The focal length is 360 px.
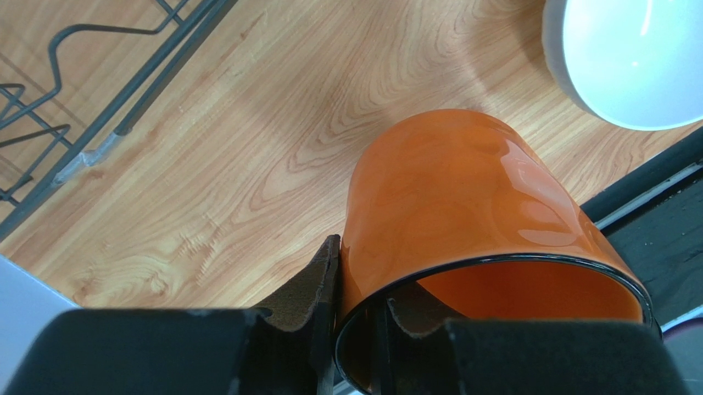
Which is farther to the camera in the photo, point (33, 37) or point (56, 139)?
point (56, 139)

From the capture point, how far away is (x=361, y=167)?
147 millimetres

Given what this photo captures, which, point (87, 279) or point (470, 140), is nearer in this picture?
point (470, 140)

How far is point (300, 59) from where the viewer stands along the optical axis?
22.9 cm

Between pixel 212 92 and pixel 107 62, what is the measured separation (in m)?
0.07

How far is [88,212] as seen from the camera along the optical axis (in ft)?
0.88

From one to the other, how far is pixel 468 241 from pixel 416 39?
183 mm

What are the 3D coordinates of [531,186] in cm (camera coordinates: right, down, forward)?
(4.9, -0.4, 9.9)

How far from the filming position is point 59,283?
0.964ft

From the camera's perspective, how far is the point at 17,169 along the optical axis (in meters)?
0.25

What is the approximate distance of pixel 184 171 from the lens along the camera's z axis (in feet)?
0.85

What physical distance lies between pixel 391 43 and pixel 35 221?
11.65 inches

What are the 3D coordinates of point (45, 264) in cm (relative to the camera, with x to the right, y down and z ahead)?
(-25.2, 5.2, 28.6)

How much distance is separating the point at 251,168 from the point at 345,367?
0.18 m

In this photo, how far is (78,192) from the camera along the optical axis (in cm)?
26.2

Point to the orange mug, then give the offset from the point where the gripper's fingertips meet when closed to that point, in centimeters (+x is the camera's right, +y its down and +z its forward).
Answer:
(462,197), offset (2.9, -2.0, -5.4)

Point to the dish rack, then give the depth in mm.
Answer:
[74, 107], 237 mm

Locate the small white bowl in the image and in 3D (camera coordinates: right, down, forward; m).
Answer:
(635, 57), at (0.176, -0.090, 0.223)

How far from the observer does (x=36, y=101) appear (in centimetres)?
23.4

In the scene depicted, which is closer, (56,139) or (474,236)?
(474,236)
